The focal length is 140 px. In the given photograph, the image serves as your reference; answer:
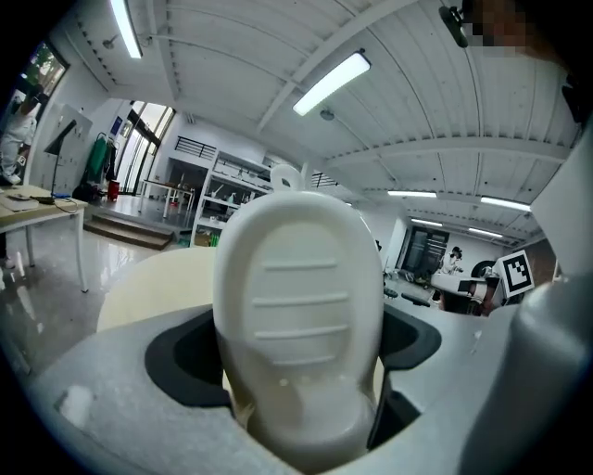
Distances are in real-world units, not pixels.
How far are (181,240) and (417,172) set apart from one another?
16.470 feet

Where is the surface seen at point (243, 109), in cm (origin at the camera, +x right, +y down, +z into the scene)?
(-103.4, -240.1, 208.5)

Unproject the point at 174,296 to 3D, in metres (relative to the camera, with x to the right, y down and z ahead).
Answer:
(-0.323, 0.166, 0.282)

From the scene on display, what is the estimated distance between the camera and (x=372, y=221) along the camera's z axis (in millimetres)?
4874

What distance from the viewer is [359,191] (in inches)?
170.67

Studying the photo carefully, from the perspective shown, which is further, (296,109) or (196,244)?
(196,244)

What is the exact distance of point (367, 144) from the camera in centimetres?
221.9

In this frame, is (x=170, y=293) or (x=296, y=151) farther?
(x=296, y=151)

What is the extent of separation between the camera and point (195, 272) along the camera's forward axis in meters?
0.437

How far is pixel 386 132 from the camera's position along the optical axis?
1.721m

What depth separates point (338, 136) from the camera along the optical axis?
2.312m

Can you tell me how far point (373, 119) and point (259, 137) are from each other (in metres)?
2.236

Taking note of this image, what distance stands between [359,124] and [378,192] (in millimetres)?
2751

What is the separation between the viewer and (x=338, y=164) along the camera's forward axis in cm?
308.4

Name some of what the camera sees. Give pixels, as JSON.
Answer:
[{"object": "soap dish", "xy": [300, 307]}]

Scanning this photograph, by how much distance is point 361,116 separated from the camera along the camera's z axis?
1.623 metres

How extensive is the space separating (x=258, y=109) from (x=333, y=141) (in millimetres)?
1578

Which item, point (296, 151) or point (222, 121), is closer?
point (222, 121)
